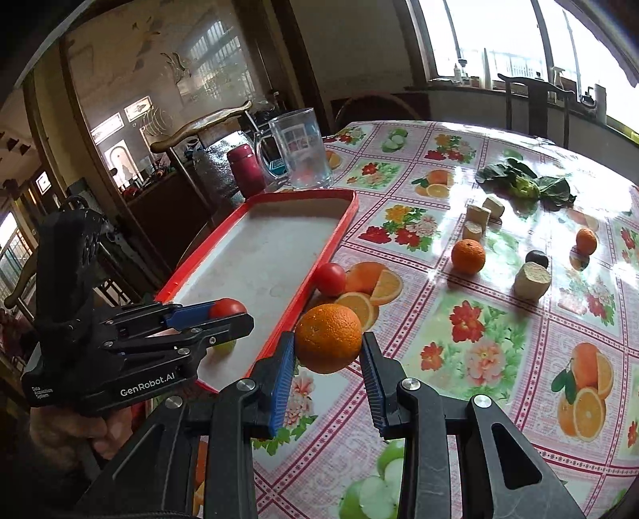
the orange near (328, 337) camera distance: 108 mm
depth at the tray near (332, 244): 266 mm
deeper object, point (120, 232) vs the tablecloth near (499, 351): point (120, 232)
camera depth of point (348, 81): 1417 mm
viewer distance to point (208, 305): 186 mm
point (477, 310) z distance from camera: 189 mm
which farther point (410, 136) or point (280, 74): point (280, 74)
